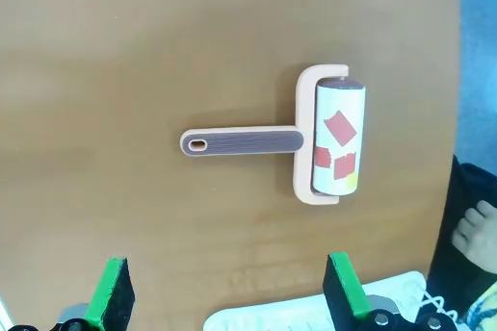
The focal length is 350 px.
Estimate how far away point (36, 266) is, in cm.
36.3
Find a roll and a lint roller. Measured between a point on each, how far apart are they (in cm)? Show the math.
Roll: at (340, 96), depth ~ 29.8 cm
Lint roller: at (325, 138), depth ~ 31.5 cm
Difference in the image plane ~ 3.8 cm
Depth difference = 31.5 - 29.8 = 1.7 cm
Straight-line distance = sqrt(difference in the image plane**2 + depth difference**2) = sqrt(3.8**2 + 1.7**2) = 4.2 cm
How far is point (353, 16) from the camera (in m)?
0.306
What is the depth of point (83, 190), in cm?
33.8
